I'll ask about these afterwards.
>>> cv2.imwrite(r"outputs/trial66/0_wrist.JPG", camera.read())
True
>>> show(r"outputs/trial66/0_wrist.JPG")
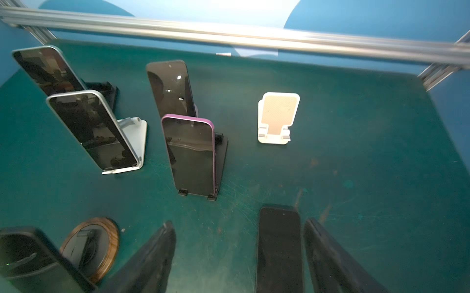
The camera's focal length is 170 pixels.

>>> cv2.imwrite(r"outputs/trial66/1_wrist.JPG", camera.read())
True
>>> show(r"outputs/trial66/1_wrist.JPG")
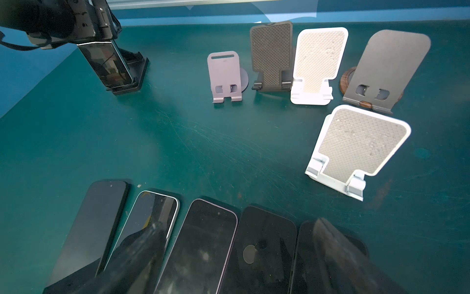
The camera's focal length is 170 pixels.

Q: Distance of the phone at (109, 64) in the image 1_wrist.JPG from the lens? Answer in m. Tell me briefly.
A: About 0.348 m from the camera.
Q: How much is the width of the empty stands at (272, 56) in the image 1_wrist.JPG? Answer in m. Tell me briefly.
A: That'd be about 0.070 m.
